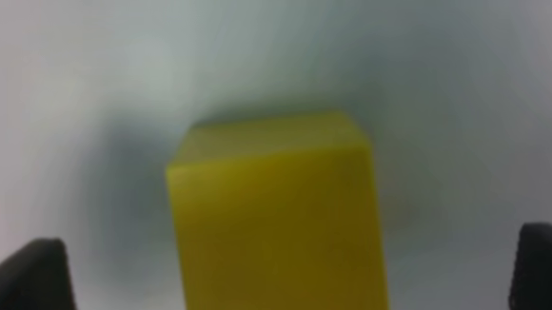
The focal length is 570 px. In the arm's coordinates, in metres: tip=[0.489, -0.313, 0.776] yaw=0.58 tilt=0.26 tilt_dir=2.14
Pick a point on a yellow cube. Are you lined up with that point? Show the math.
Yellow cube: at (279, 228)
Going straight down, the gripper lands at: (285, 263)
Error right in the picture ≈ -0.001 m
Error up in the picture ≈ 0.009 m
Picture right, in the arm's axes = (cos(yaw), sin(yaw)) = (cos(0.58), sin(0.58)) = (0.836, 0.548)
Picture up, in the arm's axes = (-sin(yaw), cos(yaw)) = (-0.548, 0.836)
Move = error right * picture right + error up * picture up = -0.001 * (0.836, 0.548) + 0.009 * (-0.548, 0.836) = (-0.006, 0.007) m
Target = tip + move = (0.489, -0.313) + (-0.006, 0.007) = (0.483, -0.306) m
Length of the move = sqrt((-0.006)^2 + 0.007^2) = 0.009 m
Lined up (within 0.02 m)? 0.009 < 0.02, so yes
